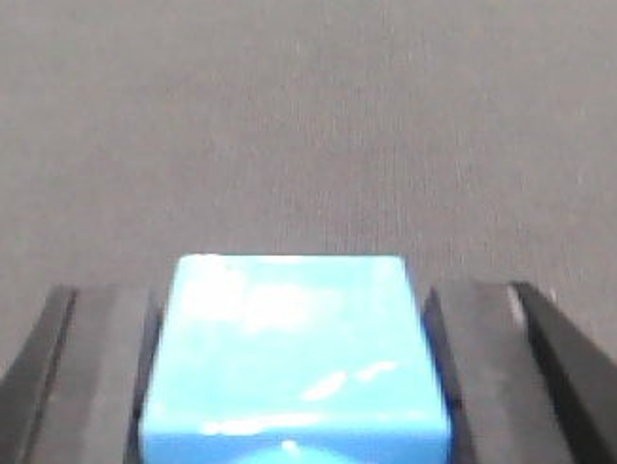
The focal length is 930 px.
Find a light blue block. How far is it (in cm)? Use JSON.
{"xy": [301, 353], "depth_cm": 10.0}
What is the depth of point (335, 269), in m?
0.115
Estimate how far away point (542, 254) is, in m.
0.430
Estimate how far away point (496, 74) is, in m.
0.530
